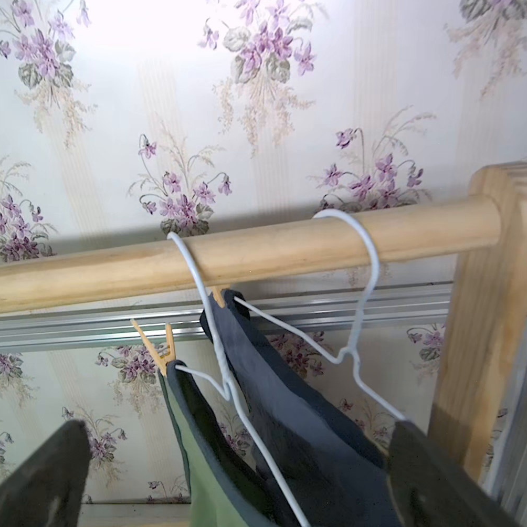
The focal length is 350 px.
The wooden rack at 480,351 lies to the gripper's right.
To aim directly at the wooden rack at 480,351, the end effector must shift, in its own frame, down.
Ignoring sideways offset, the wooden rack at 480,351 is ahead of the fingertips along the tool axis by 104 millimetres.
